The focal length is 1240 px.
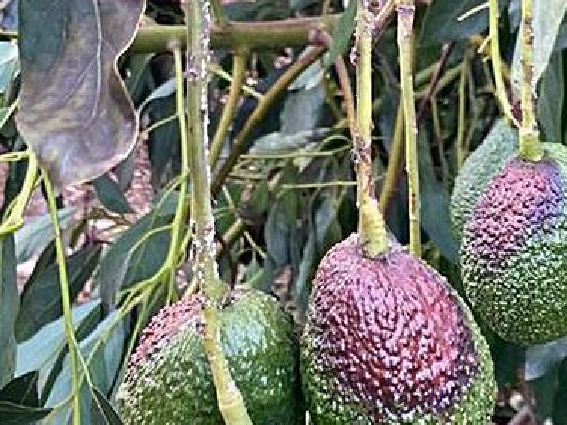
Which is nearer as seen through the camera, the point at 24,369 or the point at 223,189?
the point at 24,369

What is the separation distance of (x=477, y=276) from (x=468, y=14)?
0.36 metres

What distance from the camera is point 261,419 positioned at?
0.61 m

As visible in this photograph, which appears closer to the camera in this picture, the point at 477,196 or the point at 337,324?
the point at 337,324

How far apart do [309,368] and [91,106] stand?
7.6 inches

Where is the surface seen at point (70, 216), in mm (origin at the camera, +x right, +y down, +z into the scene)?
(-337, 6, 1946)

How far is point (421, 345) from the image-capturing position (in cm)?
59

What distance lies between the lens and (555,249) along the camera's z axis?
763mm

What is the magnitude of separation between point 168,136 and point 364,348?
1.38 metres

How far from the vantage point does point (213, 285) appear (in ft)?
1.67

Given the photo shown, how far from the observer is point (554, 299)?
0.76 metres

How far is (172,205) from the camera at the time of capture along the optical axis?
52.6 inches

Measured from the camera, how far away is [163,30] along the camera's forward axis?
1236 mm

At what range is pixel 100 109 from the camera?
1.57 feet

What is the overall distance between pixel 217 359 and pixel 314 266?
1025 millimetres

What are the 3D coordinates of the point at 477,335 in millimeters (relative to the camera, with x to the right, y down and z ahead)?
(94, 60, 618)

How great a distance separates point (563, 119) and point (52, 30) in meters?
0.95

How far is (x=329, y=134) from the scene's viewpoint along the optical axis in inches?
64.7

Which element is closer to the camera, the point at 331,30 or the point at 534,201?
the point at 534,201

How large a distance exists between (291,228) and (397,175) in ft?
1.77

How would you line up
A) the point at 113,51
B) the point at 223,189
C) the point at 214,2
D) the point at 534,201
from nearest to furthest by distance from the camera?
the point at 113,51 → the point at 534,201 → the point at 214,2 → the point at 223,189

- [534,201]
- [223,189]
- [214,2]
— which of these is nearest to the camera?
[534,201]

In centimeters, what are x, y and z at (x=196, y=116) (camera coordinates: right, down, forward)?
(-3, -3, 45)
